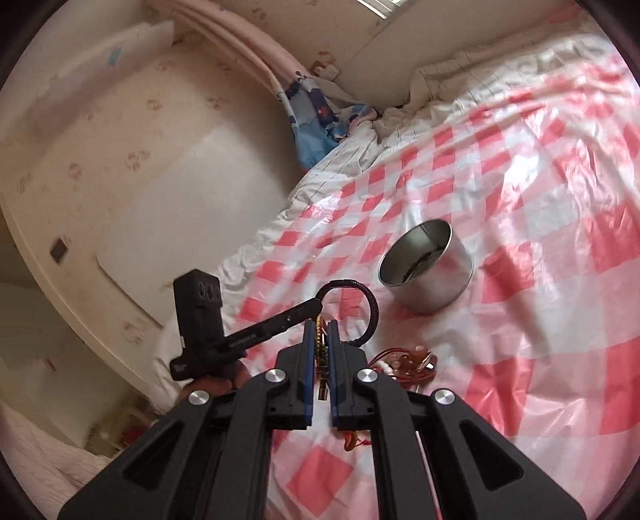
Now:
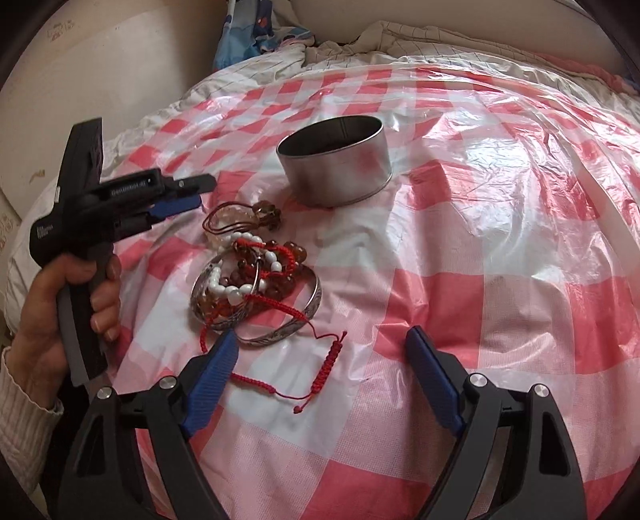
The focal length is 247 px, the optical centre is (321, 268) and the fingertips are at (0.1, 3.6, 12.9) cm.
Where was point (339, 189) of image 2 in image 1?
[434, 299]
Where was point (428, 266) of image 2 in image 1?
[500, 361]
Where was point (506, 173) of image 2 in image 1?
[562, 237]
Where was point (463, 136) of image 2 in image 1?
[523, 200]
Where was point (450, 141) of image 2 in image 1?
[514, 213]
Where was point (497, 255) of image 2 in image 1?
[553, 335]
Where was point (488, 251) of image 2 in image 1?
[546, 333]
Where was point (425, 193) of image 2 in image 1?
[497, 285]
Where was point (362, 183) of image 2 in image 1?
[450, 287]
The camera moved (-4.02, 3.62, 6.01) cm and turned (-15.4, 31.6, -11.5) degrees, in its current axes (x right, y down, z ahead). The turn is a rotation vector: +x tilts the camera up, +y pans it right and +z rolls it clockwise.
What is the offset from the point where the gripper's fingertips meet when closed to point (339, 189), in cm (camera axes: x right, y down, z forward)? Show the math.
In image 1: (434, 299)
Lens distortion: too large to triangulate
Depth: about 18.7 cm
Right of the camera: about 1.5 cm
Down from the camera: about -6.2 cm
Offset = (right, down, depth) - fingertips = (1.5, -6.2, 18.7) - (0.1, 3.6, 12.9) = (1.4, -9.8, 5.8) cm
Between the fingers? no
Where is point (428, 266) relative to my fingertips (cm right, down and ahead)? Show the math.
In image 1: (500, 361)
Lens distortion: too large to triangulate
Depth: about 13.5 cm
Right of the camera: about 6.3 cm
Down from the camera: about -0.1 cm
Offset = (right, down, depth) - fingertips = (6.3, -0.1, 13.5) - (0.1, 3.6, 12.9) = (6.2, -3.7, 0.6) cm
Between the fingers? no
